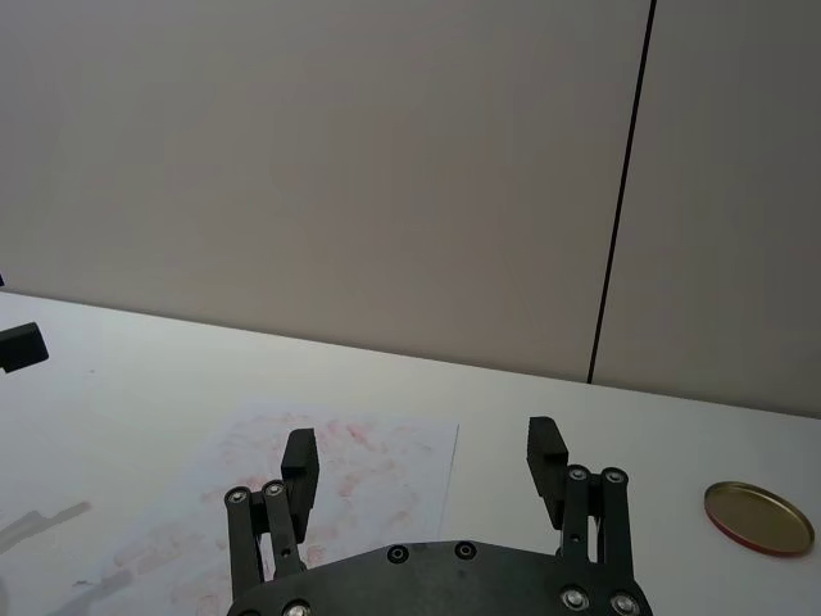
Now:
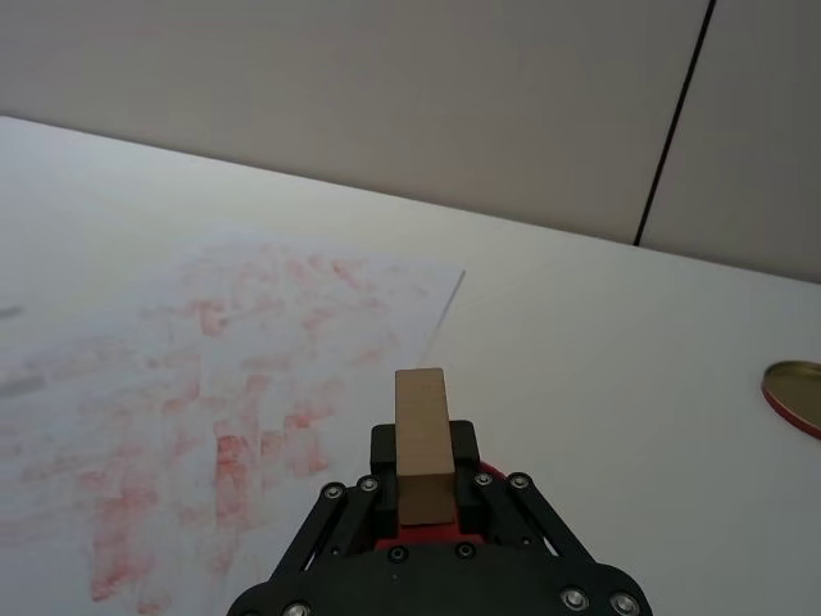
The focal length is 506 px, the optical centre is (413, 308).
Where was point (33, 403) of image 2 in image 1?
[129, 598]
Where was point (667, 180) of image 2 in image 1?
[607, 329]
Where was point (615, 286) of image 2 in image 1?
[580, 426]
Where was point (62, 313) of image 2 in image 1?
[127, 504]
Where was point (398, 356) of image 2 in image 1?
[422, 514]
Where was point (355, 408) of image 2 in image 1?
hidden
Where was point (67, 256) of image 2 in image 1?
[113, 443]
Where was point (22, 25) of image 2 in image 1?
[39, 218]
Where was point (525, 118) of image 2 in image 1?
[489, 286]
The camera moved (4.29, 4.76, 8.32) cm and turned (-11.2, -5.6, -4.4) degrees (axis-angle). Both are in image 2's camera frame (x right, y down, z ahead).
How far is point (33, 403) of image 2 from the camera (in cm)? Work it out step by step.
Same point in image 1: (129, 598)
Lens distortion: small
Without the rotation = (129, 598) rotated by (11.2, 5.6, 4.4) degrees = (195, 451)
Disparity in x = 195 - 33 = 162 px
Pixels from centre = 195 - 413 = -218 px
Depth = (focal length · move right - pixels from centre · move ahead) / disparity = (506 · 4.29 - (-218) · 8.32) / 162 = (2170.74 - (-1813.76)) / 162 = 3984.5 / 162 = 24.6 cm
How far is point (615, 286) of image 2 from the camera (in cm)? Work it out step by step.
Same point in image 1: (580, 426)
Lens distortion: small
Without the rotation = (580, 426) rotated by (11.2, 5.6, 4.4) degrees = (625, 342)
Disparity in y = 342 - 286 = 56 px
Pixels from centre = 342 - 308 = 34 px
Depth = (focal length · move down - pixels from centre · move ahead) / disparity = (506 · 4.76 - 34 · 8.32) / 56 = (2408.56 - 282.88) / 56 = 2125.68 / 56 = 38.0 cm
